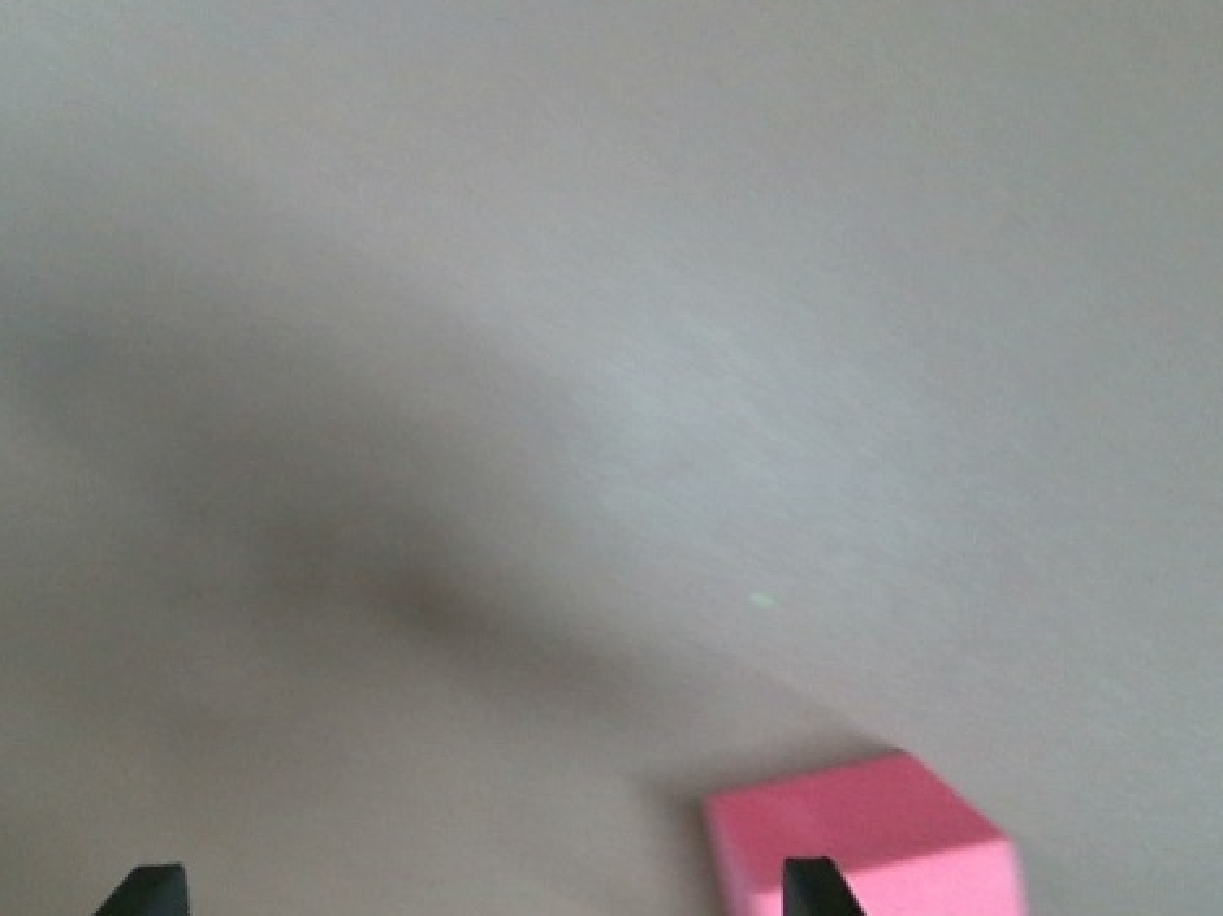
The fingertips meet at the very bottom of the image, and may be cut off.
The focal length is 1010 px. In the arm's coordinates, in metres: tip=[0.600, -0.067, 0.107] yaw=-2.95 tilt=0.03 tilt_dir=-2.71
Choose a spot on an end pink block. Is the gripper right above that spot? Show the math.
End pink block: at (932, 873)
Spot straight below the gripper: (500, 684)
Gap right in the picture ≈ 0.095 m
Gap up in the picture ≈ -0.028 m
Picture right, in the arm's axes = (cos(yaw), sin(yaw)) = (cos(-2.95), sin(-2.95)) = (-0.982, -0.190)
Picture up, in the arm's axes = (-sin(yaw), cos(yaw)) = (0.190, -0.982)
Move = gap right * picture right + gap up * picture up = 0.095 * (-0.982, -0.190) + (-0.028) * (0.190, -0.982) = (-0.099, 0.009) m
New position = tip + move = (0.600, -0.067) + (-0.099, 0.009) = (0.501, -0.058) m
Distance to move = sqrt((-0.099)^2 + 0.009^2) = 0.099 m
Lined up (within 0.02 m)? 0.099 >= 0.02, so no
